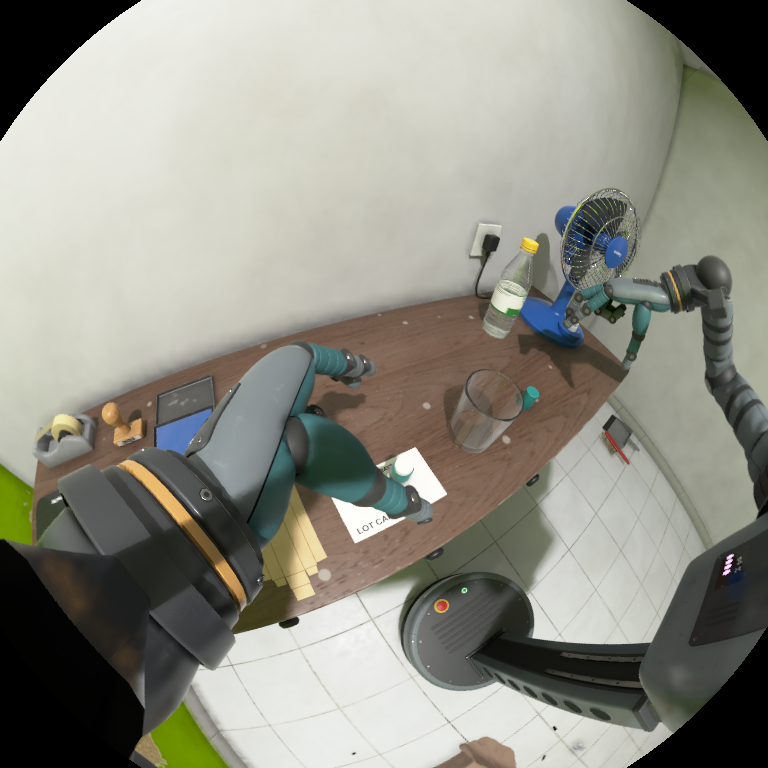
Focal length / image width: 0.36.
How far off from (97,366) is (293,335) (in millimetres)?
389

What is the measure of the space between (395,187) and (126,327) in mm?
498

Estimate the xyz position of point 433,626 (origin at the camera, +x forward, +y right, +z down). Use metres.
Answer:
(0.585, 0.149, 0.728)

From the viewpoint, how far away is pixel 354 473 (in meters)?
0.105

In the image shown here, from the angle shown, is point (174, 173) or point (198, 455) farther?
point (174, 173)

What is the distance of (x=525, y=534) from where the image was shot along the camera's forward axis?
991 mm

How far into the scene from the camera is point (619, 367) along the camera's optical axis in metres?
0.556

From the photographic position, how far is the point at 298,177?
11.63 inches

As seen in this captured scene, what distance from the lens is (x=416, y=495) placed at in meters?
0.147

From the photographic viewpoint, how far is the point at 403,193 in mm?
389

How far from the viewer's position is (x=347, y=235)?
1.333 feet

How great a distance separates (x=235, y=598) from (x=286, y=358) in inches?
3.78

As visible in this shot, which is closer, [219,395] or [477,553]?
[219,395]

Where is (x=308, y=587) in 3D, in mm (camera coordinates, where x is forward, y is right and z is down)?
(226, -80, 215)

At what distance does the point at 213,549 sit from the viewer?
4.7cm

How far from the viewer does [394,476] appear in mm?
255

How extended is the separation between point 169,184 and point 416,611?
110.2 centimetres

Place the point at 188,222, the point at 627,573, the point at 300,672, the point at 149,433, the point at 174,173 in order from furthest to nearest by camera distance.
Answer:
1. the point at 627,573
2. the point at 300,672
3. the point at 149,433
4. the point at 188,222
5. the point at 174,173

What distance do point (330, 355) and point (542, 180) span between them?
73.3 cm

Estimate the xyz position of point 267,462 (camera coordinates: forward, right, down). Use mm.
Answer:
(76, -36, 24)

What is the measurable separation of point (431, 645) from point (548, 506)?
877mm

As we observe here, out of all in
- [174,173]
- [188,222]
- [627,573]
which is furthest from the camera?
[627,573]

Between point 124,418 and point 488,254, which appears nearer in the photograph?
point 124,418
